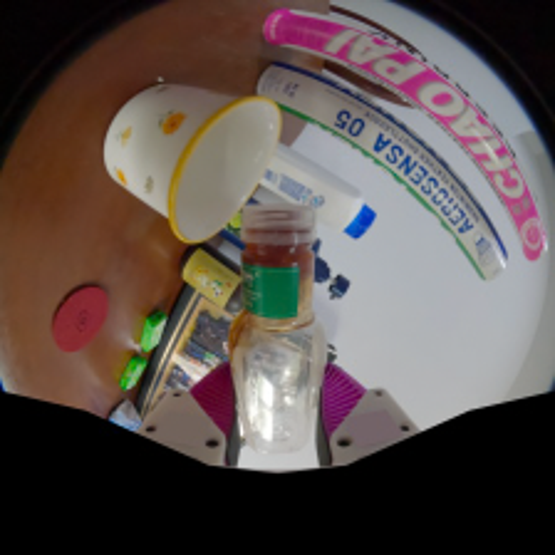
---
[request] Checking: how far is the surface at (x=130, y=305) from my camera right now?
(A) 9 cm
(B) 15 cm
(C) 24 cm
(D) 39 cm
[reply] (C)
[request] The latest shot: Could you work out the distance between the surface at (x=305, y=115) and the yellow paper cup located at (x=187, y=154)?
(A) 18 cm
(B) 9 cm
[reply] (A)
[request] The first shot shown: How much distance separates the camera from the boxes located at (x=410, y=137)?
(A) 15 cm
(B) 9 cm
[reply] (A)
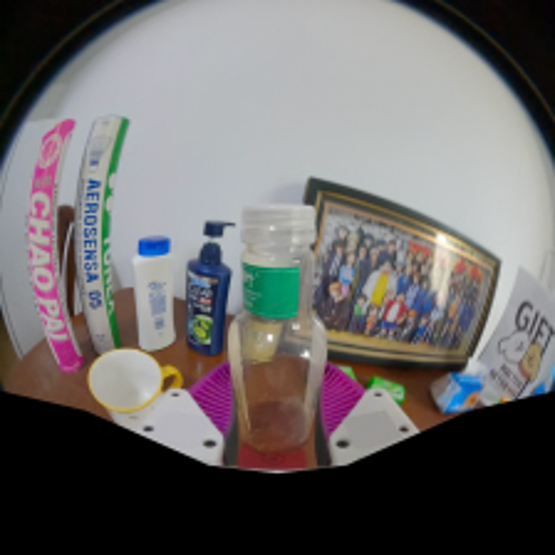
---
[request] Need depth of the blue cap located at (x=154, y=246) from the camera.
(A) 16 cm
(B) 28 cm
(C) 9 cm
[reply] (B)
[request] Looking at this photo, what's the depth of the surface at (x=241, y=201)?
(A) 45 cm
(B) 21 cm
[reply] (A)
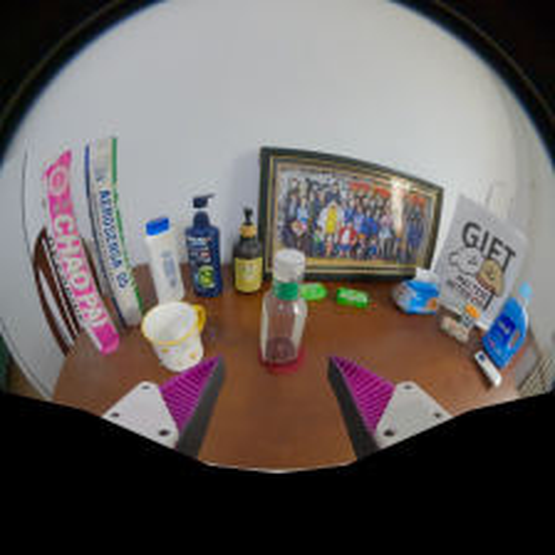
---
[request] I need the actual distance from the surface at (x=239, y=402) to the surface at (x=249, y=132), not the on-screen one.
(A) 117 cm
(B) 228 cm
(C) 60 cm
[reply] (C)
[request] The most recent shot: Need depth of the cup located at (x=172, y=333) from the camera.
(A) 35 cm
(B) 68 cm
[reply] (A)
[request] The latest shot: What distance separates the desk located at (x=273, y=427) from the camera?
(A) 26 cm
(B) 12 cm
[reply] (A)
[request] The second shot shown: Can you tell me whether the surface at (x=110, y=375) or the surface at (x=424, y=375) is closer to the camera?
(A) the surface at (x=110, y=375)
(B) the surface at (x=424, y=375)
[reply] (A)
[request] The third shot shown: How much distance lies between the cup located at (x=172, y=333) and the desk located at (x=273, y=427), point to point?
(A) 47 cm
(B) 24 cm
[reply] (B)
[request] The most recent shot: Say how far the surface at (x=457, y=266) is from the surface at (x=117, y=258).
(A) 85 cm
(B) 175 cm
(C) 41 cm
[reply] (A)
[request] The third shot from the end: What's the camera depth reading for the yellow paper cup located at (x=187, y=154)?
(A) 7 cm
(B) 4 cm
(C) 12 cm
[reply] (A)
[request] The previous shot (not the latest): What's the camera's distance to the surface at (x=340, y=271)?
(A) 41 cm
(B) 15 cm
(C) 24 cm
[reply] (A)
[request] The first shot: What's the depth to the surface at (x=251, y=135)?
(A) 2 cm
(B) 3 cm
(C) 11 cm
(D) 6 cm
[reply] (C)
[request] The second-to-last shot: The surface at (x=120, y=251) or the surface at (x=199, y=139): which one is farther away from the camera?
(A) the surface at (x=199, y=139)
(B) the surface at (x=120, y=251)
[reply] (B)
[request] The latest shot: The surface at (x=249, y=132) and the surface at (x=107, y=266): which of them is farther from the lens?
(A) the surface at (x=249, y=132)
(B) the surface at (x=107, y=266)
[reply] (A)
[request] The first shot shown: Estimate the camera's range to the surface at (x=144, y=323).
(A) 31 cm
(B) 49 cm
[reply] (A)
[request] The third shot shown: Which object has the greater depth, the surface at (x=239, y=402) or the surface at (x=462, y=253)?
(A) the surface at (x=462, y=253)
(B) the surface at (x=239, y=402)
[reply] (A)
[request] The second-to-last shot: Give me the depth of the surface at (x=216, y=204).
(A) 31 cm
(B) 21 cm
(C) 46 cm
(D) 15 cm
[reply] (C)
